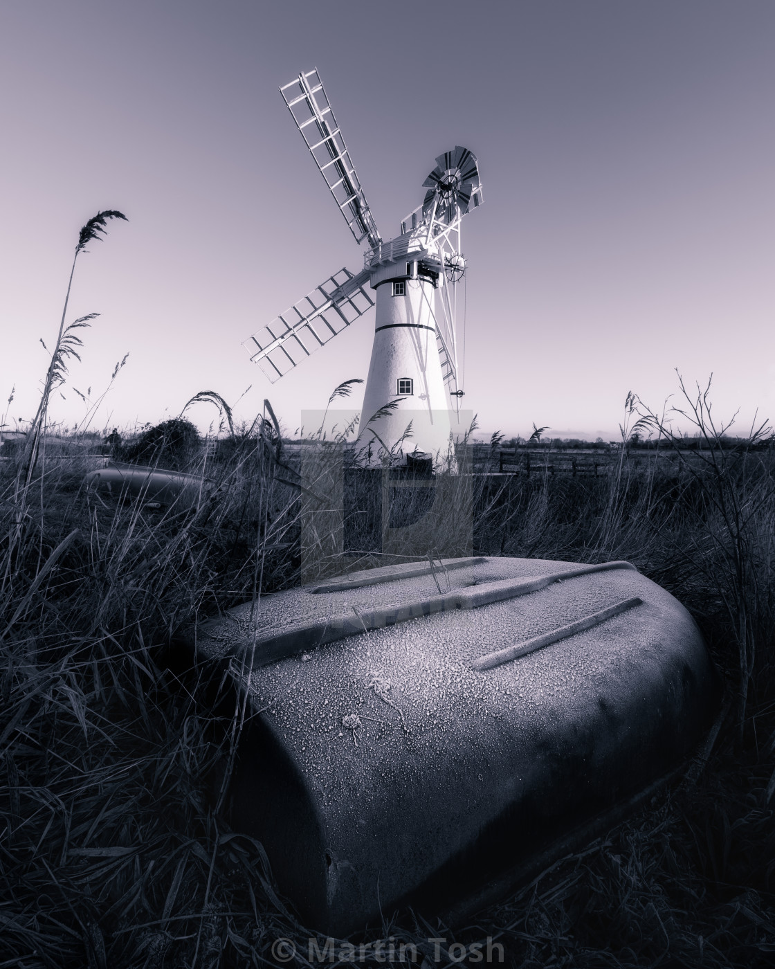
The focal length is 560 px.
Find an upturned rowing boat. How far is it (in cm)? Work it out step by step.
Pixel: (452, 725)
Opposite edges: (230, 787), (707, 655)
Apparent span = √((707 - 230)² + (787 - 655)²) = 495 px
Real span ≈ 190.0 cm
Distance = focal length · real span / apparent span = 560 · 190.0 / 495 = 214.9 cm
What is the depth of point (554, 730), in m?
2.204
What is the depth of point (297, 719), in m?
1.915
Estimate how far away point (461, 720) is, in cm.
207.8
